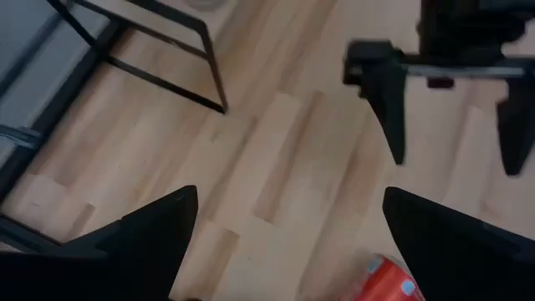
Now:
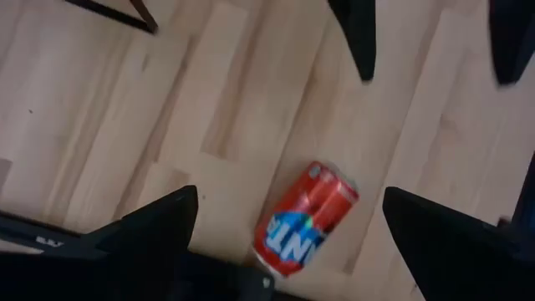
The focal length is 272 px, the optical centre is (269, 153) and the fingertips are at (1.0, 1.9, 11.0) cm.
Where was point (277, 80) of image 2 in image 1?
[322, 160]
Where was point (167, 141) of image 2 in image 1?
[223, 203]
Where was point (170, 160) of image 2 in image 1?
[223, 220]
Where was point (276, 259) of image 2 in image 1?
out of view
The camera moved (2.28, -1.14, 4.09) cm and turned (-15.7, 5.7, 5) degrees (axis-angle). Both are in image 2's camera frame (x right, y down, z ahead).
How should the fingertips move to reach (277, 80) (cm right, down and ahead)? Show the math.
In image 1: (322, 160)
Lens distortion: small
With the camera's turn undone = (322, 160) rotated by (15.7, -5.7, -5) degrees = (293, 81)
Parallax in x = 293 - 277 = 16 px
Pixels from centre = 293 - 269 = 24 px
Depth = (focal length * move right - pixels from centre * move ahead) / parallax = (272 * 2.28 - 24 * 4.09) / 16 = (620.16 - 98.16) / 16 = 522 / 16 = 32.6 cm
Right of the camera = (x - centre x) * depth / focal length = (277 - 269) * 32.6 / 272 = 1.0 cm
Down from the camera = (y - centre y) * depth / focal length = (80 - 153) * 32.6 / 272 = -8.7 cm
From the fingertips = (right, down, depth) - fingertips = (1.0, -8.7, 32.6) - (1.0, 1.9, 11.0) = (0.0, -10.6, 21.6) cm
Would the fingertips close on that exact spot? no
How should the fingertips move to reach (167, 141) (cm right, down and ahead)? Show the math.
In image 1: (223, 203)
Lens distortion: small
With the camera's turn undone = (223, 203) rotated by (15.7, -5.7, -5) degrees = (197, 133)
Parallax in x = 197 - 167 = 30 px
Pixels from centre = 197 - 269 = -72 px
Depth = (focal length * move right - pixels from centre * move ahead) / parallax = (272 * 2.28 - (-72) * 4.09) / 30 = (620.16 - (-294.48)) / 30 = 914.64 / 30 = 30.5 cm
Right of the camera = (x - centre x) * depth / focal length = (167 - 269) * 30.5 / 272 = -11.4 cm
Down from the camera = (y - centre y) * depth / focal length = (141 - 153) * 30.5 / 272 = -1.3 cm
From the fingertips = (right, down, depth) - fingertips = (-11.4, -1.3, 30.5) - (1.0, 1.9, 11.0) = (-12.4, -3.2, 19.5) cm
Would the fingertips close on that exact spot? no
